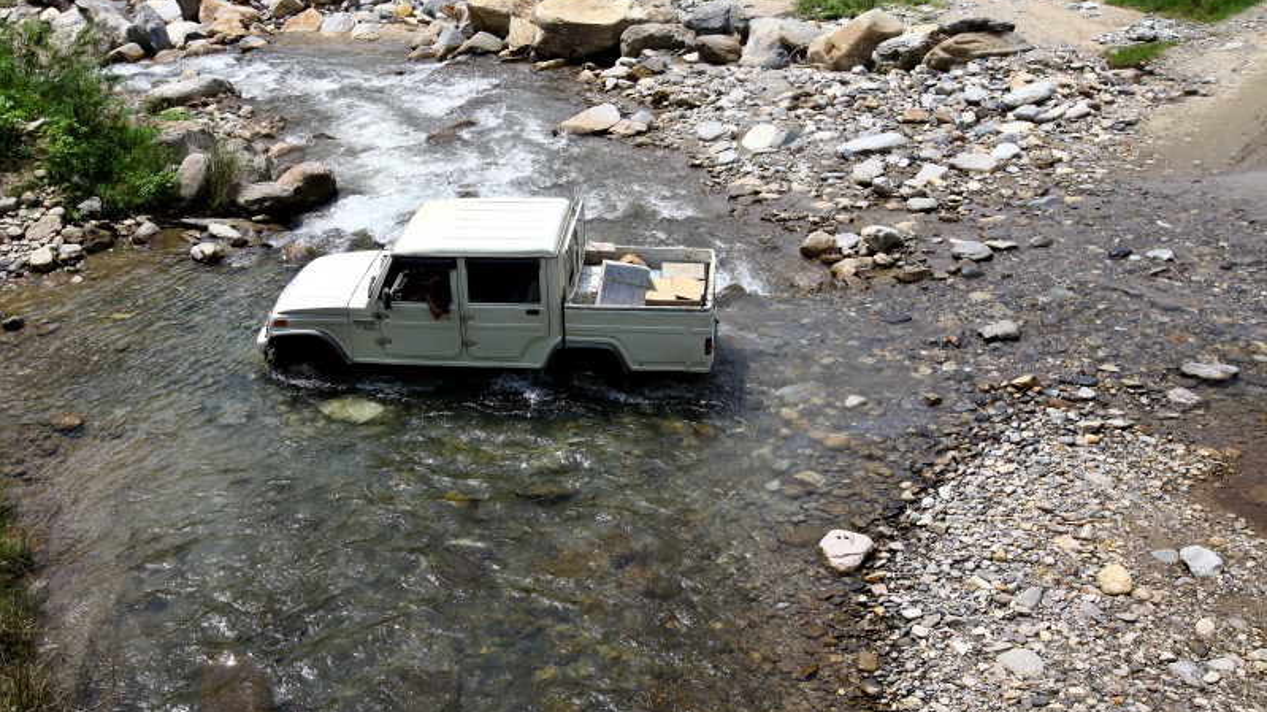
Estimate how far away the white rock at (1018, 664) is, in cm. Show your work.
Edge pixels: (1000, 653), (1042, 672)
Actual span ≈ 32.5 cm
Span in the image = √((1042 - 1000)² + (672 - 653)²) = 46 px
Focal length ≈ 980 px
Distance = focal length × actual span / span in the image = 980 × 32.5 / 46 = 692.4 cm
